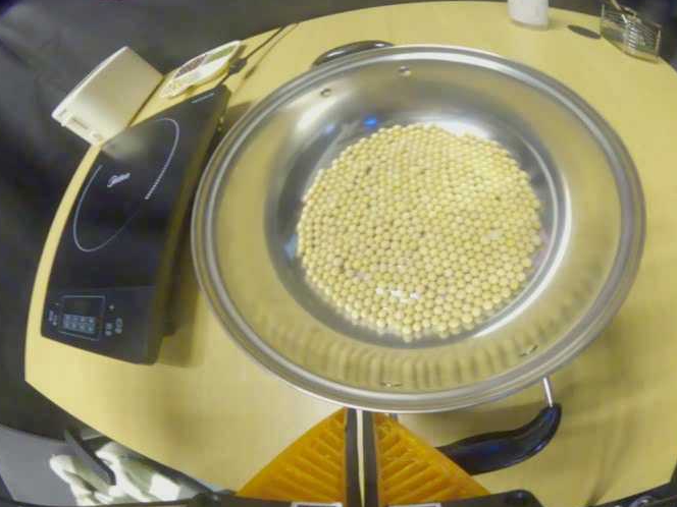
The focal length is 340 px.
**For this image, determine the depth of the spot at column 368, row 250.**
9.4 inches

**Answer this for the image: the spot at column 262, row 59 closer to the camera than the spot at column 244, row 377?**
no

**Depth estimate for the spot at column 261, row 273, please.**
9.0 inches

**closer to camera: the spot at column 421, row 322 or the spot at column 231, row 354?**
the spot at column 421, row 322

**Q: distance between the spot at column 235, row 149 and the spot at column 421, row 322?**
7.8 inches

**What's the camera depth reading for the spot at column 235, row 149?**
9.2 inches

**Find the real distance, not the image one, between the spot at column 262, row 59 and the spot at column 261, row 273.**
18.0 inches

